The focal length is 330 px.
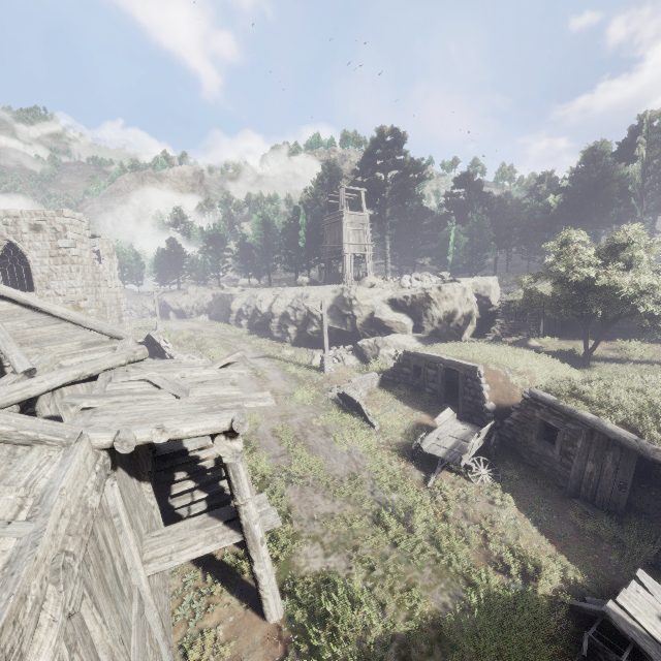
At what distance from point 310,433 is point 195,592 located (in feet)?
23.4

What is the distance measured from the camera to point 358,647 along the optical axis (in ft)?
22.2

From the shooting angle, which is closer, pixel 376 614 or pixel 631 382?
pixel 376 614

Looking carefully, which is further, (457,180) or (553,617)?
(457,180)

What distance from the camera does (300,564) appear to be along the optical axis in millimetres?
8555

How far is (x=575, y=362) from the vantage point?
62.2 ft

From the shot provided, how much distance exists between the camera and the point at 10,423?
458 cm

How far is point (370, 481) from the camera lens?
11383 mm

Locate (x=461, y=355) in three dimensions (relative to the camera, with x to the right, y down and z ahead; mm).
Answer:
(6498, 1258, 16438)

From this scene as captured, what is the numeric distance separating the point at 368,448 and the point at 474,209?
35070mm

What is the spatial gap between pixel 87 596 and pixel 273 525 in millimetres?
3825

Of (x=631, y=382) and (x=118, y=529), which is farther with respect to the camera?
(x=631, y=382)

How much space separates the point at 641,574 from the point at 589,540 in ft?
7.10

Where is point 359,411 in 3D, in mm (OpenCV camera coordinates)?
(1408, 3879, 15812)

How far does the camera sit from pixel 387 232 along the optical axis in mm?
37062

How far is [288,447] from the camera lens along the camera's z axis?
44.0 ft

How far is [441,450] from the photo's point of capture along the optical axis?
1202cm

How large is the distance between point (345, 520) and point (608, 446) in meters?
8.18

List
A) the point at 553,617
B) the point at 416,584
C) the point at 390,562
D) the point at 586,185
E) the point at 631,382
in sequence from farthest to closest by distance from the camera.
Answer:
the point at 586,185, the point at 631,382, the point at 390,562, the point at 416,584, the point at 553,617

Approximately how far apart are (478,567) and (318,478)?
534cm

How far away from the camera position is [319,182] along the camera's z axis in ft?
134

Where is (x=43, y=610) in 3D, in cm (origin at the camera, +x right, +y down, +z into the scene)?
(-257, 252, 297)

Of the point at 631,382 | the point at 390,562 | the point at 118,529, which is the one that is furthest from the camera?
the point at 631,382
